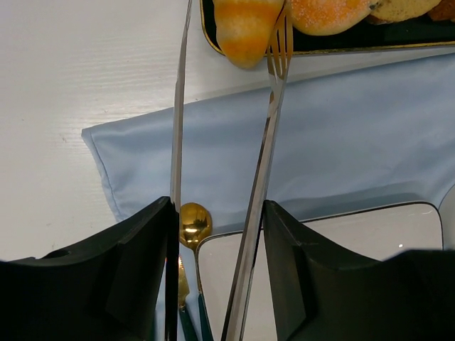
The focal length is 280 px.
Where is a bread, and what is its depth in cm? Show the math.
Pixel: (315, 17)
Edge pixels: (292, 17), (365, 17)
Size in pixels = 365 - 292 = 73 px
True size ≈ 5.7 cm
Depth = focal length · true size / size in pixels = 280 · 5.7 / 73 = 21.9 cm
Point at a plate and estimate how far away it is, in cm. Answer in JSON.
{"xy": [419, 32], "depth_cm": 25.9}
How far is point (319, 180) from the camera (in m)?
0.290
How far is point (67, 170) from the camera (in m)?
0.287
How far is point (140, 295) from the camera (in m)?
0.099
